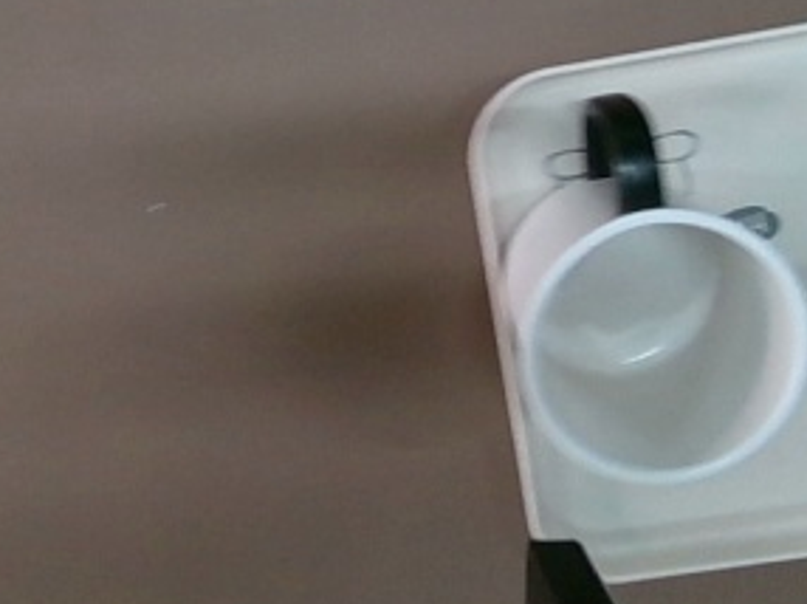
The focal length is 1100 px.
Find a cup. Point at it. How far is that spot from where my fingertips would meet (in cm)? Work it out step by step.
Where the fingertips would meet: pixel (211, 570), depth: about 16.4 cm
Cup: pixel (661, 320), depth: about 44.4 cm
Ahead = object depth - fingertip depth = 44.4 - 16.4 = 28.0 cm
Right of the fingertips: about 16.6 cm
Down from the fingertips: about 0.4 cm
Straight-line distance = sqrt(ahead^2 + right^2 + down^2) = sqrt(28.0^2 + 16.6^2 + 0.4^2) = 32.6 cm
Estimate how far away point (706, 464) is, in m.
0.374
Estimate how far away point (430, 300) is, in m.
0.451
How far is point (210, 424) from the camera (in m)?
0.467
